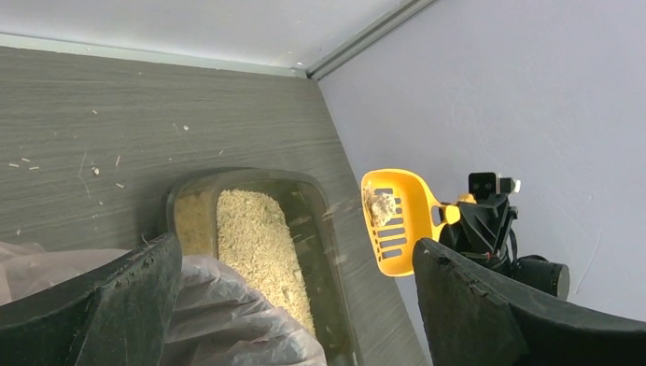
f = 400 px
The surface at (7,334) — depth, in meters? 0.059 meters
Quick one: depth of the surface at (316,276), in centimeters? 62.4 centimeters
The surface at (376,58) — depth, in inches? 33.7 inches
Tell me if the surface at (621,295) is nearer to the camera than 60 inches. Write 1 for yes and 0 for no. 1
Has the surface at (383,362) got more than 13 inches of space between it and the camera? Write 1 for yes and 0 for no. 1
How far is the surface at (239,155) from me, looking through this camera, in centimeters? 64.6 centimeters
